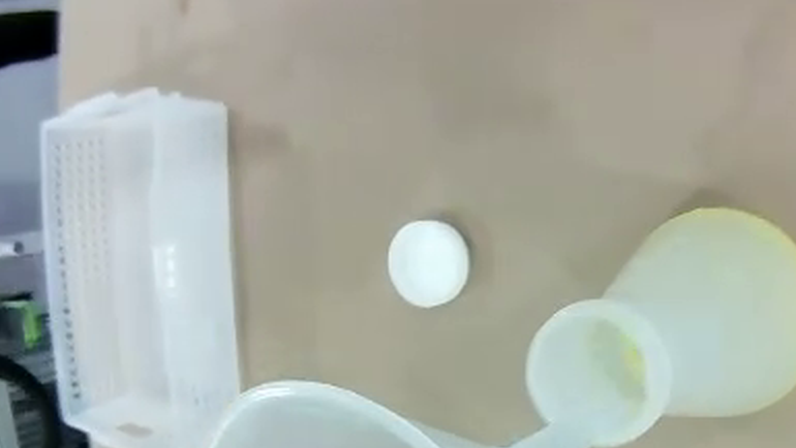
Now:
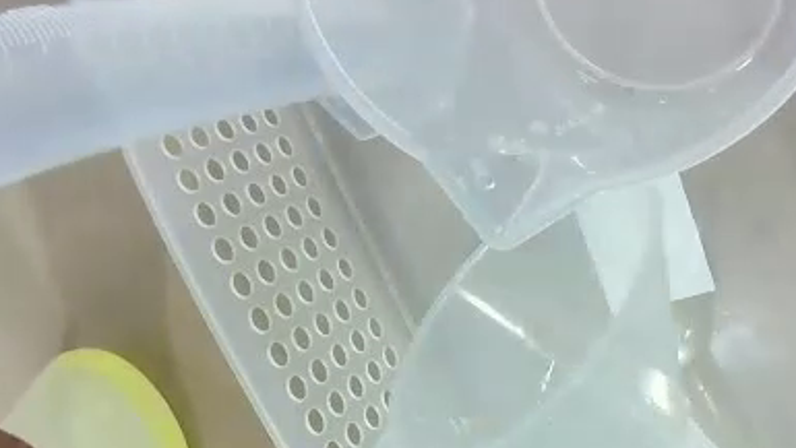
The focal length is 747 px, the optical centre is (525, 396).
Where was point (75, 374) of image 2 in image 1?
[750, 234]
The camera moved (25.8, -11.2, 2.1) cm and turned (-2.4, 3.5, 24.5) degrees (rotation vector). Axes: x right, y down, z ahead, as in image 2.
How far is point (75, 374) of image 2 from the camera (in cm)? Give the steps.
In image 1: (750, 234)
Lens distortion: too large to triangulate
Depth by eye ≈ 31.4 cm
